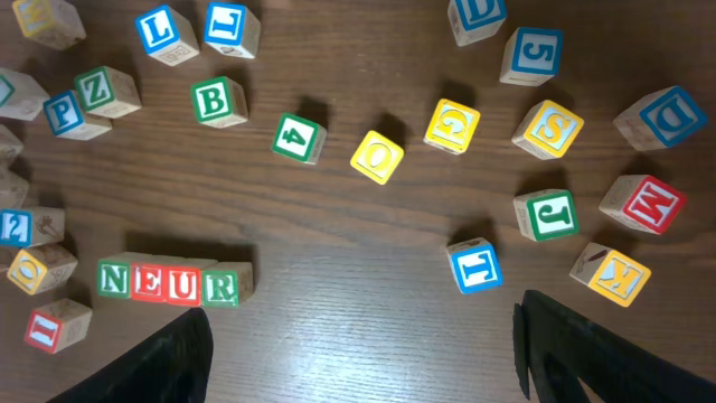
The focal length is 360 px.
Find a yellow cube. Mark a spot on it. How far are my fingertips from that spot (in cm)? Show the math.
Where the fingertips would meet: at (353, 333), depth ≈ 9.5 cm
Yellow cube: at (376, 158), depth ≈ 26.0 cm
Ahead = object depth - fingertip depth = 26.0 - 9.5 = 16.5 cm
Right of the fingertips ≈ 1.6 cm
Down from the fingertips ≈ -6.4 cm
Straight-line distance = √(ahead² + right² + down²) = √(16.5² + 1.6² + (-6.4)²) = 17.8 cm
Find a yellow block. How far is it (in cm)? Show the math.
Pixel: (620, 278)
Opposite edges: (599, 266), (639, 291)
Size in pixels = √((639 - 599)² + (291 - 266)²) = 47 px
Physical size ≈ 3.1 cm
Distance = focal length · physical size / size in pixels = 360 · 3.1 / 47 = 23.7 cm
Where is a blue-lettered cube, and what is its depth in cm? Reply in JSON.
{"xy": [533, 49], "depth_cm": 24.3}
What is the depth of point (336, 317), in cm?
30.1
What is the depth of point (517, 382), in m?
0.284
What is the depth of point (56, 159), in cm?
32.7
